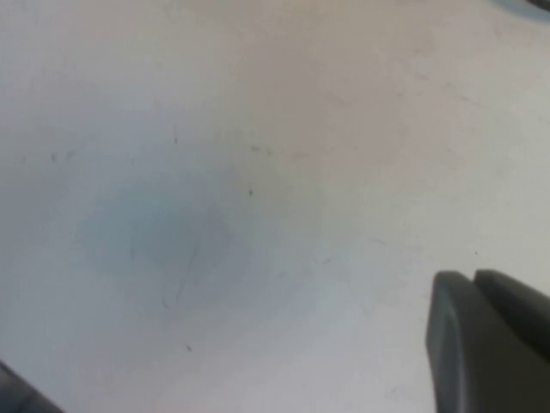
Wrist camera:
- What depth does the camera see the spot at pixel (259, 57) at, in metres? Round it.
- 0.29 metres
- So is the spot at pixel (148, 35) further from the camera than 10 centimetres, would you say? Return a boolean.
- true
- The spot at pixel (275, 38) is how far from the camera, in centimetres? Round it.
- 29 centimetres
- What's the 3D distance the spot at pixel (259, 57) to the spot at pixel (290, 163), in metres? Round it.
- 0.06 metres
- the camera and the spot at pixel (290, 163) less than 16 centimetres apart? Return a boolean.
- false
